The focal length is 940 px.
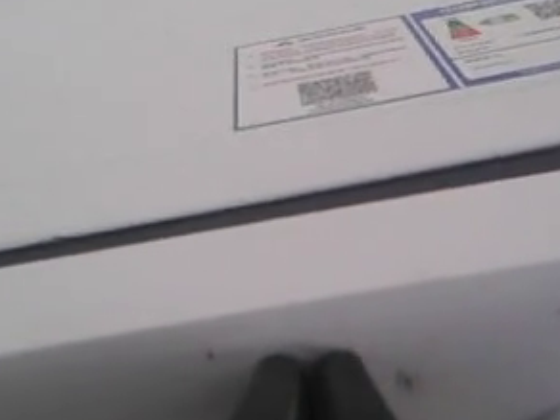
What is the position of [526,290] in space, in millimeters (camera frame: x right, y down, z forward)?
(30, 10, 115)

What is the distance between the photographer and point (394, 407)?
0.396ft

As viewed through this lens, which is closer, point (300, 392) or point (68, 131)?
point (300, 392)

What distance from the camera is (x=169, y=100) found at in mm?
211

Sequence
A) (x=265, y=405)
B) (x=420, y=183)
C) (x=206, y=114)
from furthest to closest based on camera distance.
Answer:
(x=206, y=114) → (x=420, y=183) → (x=265, y=405)

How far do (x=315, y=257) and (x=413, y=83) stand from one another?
0.253ft

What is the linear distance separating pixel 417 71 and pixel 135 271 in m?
0.09

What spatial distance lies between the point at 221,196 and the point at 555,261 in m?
0.06

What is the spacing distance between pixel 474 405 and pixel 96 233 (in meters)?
0.07

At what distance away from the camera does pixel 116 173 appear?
0.17 m

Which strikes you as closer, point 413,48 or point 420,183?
point 420,183

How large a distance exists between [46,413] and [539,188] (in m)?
0.07

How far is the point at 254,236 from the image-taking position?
13.4cm

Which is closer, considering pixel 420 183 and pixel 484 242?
pixel 484 242

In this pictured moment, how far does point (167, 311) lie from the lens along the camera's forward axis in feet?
0.40

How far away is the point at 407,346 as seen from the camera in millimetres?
118

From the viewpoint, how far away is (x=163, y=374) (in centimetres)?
12.0

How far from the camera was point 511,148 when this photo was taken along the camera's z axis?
152mm

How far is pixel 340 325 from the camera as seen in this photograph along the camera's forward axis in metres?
0.12

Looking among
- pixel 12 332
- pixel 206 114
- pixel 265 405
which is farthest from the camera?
pixel 206 114

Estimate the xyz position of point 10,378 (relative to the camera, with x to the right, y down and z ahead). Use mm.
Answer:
(-33, 21, 121)

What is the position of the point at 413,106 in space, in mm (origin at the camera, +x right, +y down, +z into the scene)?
(25, -20, 179)
